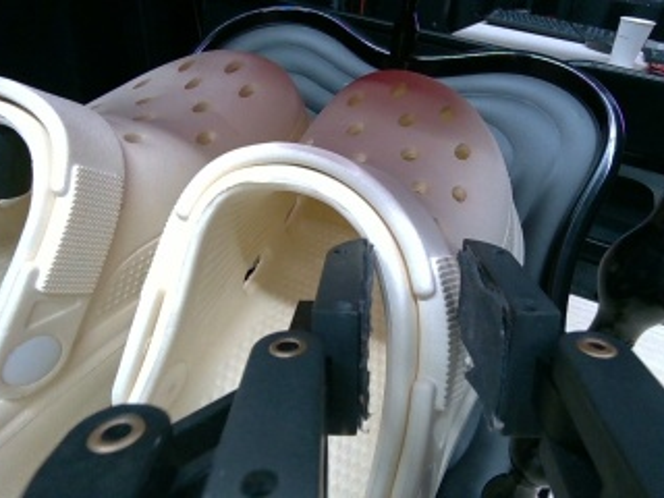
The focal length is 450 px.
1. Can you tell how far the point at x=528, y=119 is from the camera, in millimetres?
259 mm
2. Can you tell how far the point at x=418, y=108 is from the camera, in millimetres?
191 mm
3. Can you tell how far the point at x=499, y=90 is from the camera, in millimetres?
277 mm
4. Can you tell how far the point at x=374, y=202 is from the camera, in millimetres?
116 mm
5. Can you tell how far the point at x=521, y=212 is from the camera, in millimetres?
235 mm
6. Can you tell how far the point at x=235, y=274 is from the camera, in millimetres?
172 mm
